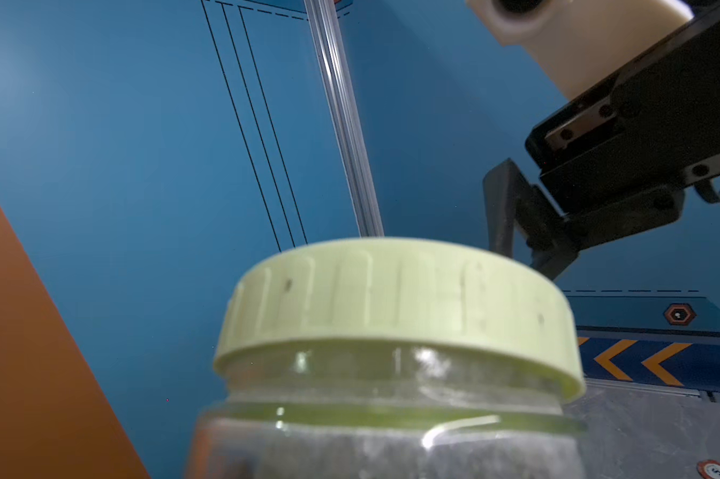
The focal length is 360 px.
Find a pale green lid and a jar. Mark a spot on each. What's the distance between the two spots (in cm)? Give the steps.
Pale green lid: pixel (406, 290), depth ~ 5.4 cm
Jar: pixel (424, 448), depth ~ 4.7 cm
Offset in the image plane ~ 1.9 cm
Depth offset = 5.4 - 4.7 = 0.7 cm
Straight-line distance = sqrt(offset in the image plane**2 + depth offset**2) = sqrt(1.9**2 + 0.7**2) = 2.0 cm
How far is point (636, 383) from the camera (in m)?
0.742
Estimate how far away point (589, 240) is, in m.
0.201
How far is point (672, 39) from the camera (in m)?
0.134
